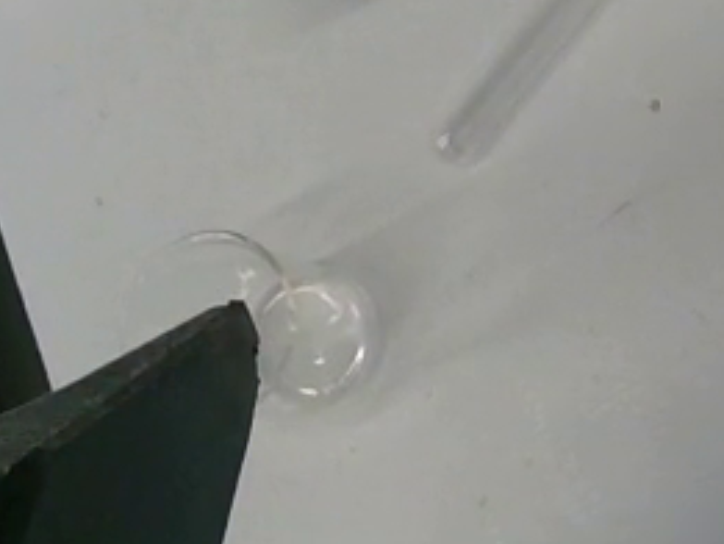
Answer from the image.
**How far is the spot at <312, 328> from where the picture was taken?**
Depth: 39.6 centimetres.

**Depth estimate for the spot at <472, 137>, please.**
It's 38.2 centimetres away.

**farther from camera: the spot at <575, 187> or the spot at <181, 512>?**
The spot at <575, 187> is more distant.

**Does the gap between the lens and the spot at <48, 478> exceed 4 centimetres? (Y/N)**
Y

